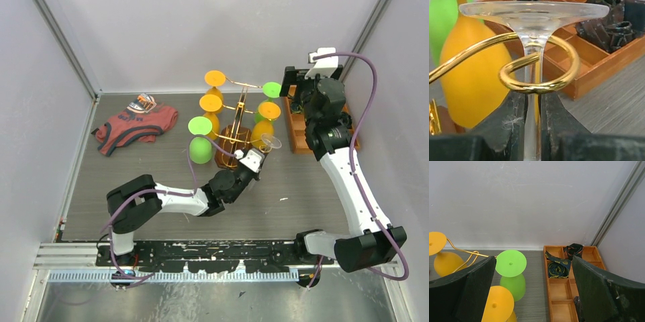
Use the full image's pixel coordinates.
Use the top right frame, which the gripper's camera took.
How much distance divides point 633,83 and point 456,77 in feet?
1.106

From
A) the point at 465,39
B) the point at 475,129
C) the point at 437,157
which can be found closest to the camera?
the point at 437,157

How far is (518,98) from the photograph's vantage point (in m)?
0.120

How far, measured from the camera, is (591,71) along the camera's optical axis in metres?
0.430

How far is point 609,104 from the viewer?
1.440 feet

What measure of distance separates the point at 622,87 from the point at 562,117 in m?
0.392

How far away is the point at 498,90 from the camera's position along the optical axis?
251 millimetres

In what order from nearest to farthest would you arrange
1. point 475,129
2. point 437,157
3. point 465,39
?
point 437,157
point 475,129
point 465,39

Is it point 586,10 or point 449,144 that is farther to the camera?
point 586,10

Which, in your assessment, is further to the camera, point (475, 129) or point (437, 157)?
point (475, 129)

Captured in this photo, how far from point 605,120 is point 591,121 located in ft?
0.072

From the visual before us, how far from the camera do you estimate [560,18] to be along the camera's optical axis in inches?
4.28

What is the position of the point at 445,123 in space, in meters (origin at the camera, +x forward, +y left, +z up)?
(0.399, 0.134, -0.063)

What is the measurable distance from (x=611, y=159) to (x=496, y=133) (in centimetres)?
5.4

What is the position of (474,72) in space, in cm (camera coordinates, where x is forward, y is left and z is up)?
(23.4, 5.4, 0.7)

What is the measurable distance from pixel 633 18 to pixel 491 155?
1.638 ft

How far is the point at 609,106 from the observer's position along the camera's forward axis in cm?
43.6

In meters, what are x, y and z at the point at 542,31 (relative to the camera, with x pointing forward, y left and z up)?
(0.113, -0.002, 0.021)

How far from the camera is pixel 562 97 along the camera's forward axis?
0.452 meters

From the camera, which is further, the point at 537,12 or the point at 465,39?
the point at 465,39

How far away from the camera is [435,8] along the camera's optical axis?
284 mm

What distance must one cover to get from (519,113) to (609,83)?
395 mm

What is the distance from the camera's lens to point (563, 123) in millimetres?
94
